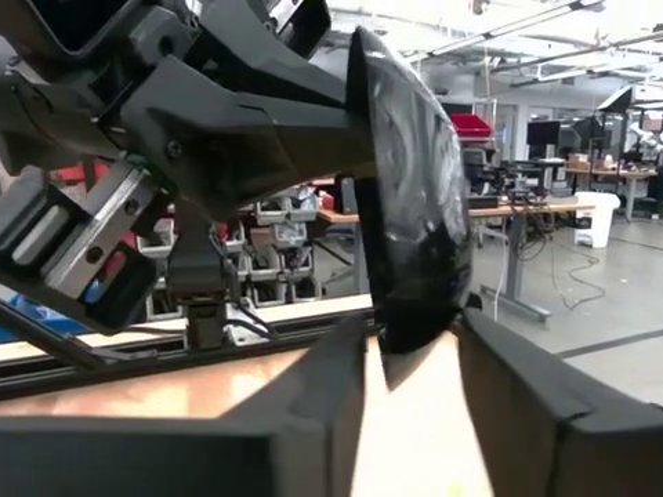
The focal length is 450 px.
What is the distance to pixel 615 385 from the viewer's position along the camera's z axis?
2.081 m

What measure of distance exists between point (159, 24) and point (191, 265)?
446mm

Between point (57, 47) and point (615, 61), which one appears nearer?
point (57, 47)

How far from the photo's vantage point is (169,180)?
15.6 centimetres

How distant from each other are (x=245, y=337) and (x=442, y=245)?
0.585 m

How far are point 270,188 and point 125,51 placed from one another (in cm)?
6.8

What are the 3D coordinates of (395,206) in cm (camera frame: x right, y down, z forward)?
(1.4, -0.9, 9.6)

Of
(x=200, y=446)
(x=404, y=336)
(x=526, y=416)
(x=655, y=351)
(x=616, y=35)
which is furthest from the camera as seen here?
(x=616, y=35)

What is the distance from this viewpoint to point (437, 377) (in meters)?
0.568

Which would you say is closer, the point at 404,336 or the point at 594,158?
the point at 404,336

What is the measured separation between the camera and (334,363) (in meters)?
0.075

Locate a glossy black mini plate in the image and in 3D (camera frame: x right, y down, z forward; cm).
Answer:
[406, 221], at (1.7, -0.6, 9.7)

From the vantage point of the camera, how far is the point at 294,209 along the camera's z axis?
7.448ft

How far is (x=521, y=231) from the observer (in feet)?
10.014

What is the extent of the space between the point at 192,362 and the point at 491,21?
17.290 feet

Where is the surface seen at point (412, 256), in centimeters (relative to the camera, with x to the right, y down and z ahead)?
(1.8, 0.2, 9.7)

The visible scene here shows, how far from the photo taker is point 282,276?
2.361m

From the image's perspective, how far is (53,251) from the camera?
0.148 m
